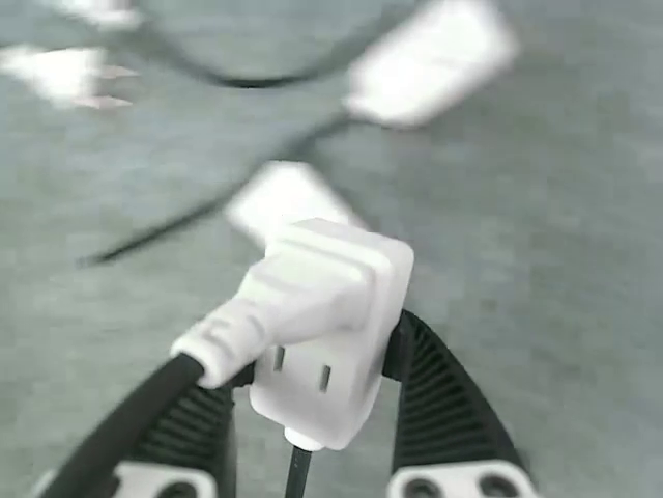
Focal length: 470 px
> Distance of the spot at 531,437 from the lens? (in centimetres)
22.2 centimetres
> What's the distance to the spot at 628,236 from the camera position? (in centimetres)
21.2 centimetres
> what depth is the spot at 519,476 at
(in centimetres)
7.5 centimetres
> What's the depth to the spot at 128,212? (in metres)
0.208 metres
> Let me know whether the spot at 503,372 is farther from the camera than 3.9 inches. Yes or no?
Yes
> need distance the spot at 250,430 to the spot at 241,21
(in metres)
0.183 metres
